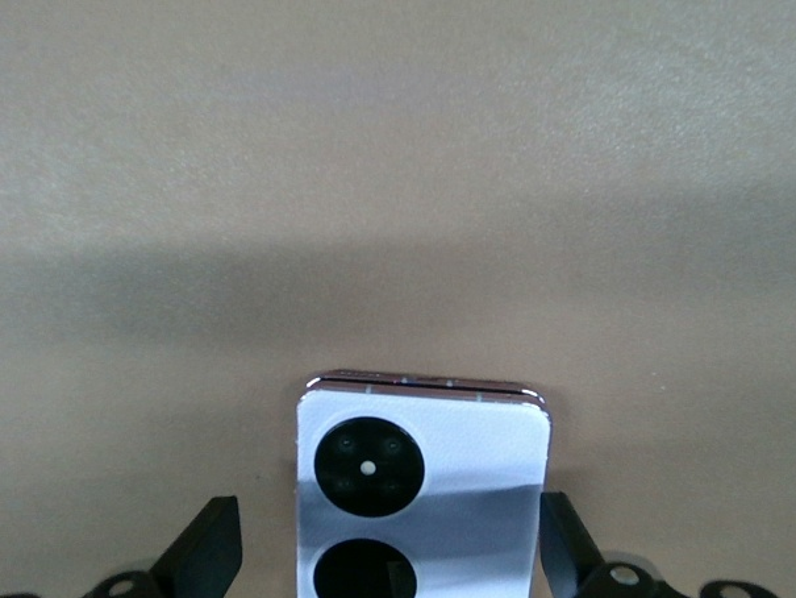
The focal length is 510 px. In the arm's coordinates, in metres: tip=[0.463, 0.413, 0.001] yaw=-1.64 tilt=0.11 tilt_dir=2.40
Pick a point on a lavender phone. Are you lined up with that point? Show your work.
Lavender phone: at (419, 511)
Going straight down, the gripper lands at: (390, 503)
Gap right in the picture ≈ 0.011 m
Gap up in the picture ≈ 0.005 m
Picture right, in the arm's axes = (cos(yaw), sin(yaw)) = (cos(-1.64), sin(-1.64)) = (-0.069, -0.998)
Picture up, in the arm's axes = (-sin(yaw), cos(yaw)) = (0.998, -0.069)
Move = gap right × picture right + gap up × picture up = 0.011 × (-0.069, -0.998) + 0.005 × (0.998, -0.069) = (0.004, -0.011) m
New position = tip + move = (0.463, 0.413) + (0.004, -0.011) = (0.467, 0.402) m
Distance to move = √(0.004² + (-0.011)²) = 0.012 m
Lined up (within 0.02 m)? 0.012 < 0.02, so yes
